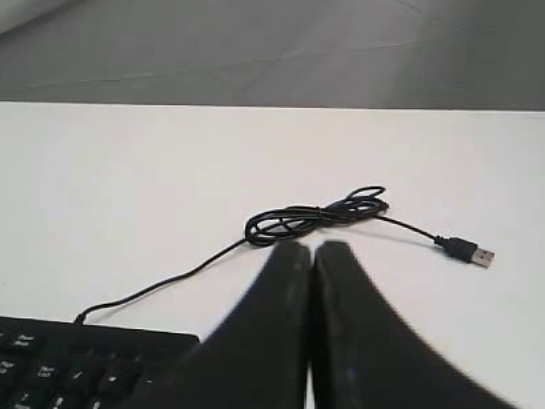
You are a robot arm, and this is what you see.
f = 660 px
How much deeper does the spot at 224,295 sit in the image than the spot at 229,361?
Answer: roughly 37.0cm
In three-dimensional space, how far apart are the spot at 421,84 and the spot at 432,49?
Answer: roughly 6.6cm
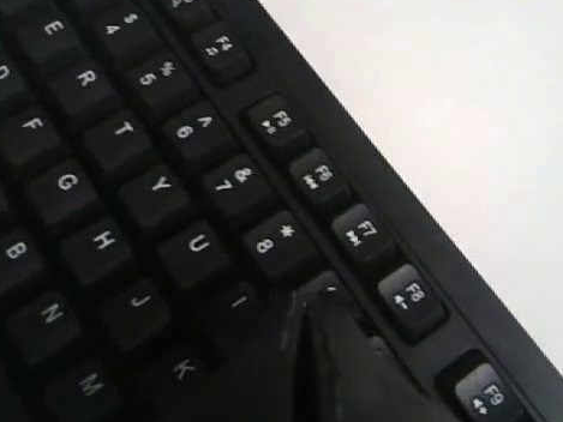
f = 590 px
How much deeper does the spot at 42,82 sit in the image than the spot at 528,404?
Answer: roughly 2.3cm
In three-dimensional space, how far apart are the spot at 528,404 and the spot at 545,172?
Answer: roughly 7.7cm
